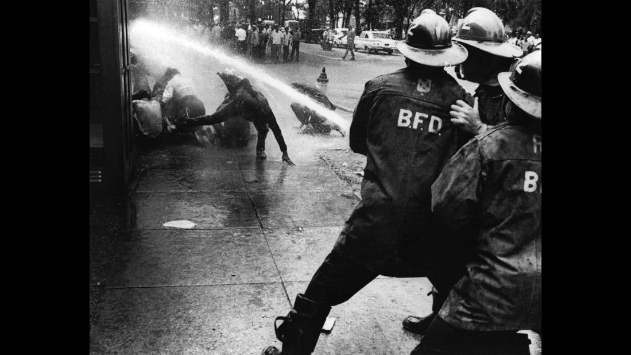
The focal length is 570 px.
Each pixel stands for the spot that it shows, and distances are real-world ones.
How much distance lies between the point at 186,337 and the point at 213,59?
71.3 ft

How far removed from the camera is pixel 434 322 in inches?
88.0

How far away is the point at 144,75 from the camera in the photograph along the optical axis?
31.0 feet

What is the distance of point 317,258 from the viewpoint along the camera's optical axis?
4598 mm

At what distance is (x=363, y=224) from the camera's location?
267 centimetres

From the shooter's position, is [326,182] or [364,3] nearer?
[326,182]

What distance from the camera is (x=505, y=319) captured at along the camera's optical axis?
6.95 feet

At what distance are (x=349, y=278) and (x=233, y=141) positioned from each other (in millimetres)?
5934

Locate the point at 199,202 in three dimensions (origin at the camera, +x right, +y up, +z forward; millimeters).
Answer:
(-1177, -253, 5789)

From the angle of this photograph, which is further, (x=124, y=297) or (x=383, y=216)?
(x=124, y=297)

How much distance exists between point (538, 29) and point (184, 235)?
3035 cm

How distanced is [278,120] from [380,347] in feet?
24.9

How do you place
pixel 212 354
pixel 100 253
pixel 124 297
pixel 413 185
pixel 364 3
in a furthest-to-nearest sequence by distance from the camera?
pixel 364 3 → pixel 100 253 → pixel 124 297 → pixel 212 354 → pixel 413 185

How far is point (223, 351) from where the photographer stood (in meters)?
3.19

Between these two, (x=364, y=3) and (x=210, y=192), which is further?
(x=364, y=3)

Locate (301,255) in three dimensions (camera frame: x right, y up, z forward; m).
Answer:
(-0.11, -0.63, 4.61)

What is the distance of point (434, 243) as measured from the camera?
2.58 m

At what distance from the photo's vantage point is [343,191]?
652cm

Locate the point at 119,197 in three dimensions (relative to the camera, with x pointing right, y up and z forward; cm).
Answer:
(-197, -20, 573)

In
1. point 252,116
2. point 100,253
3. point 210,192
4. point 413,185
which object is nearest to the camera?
point 413,185

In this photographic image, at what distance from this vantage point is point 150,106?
7891 mm

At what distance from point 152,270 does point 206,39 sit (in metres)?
27.0

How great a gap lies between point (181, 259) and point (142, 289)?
0.53 m
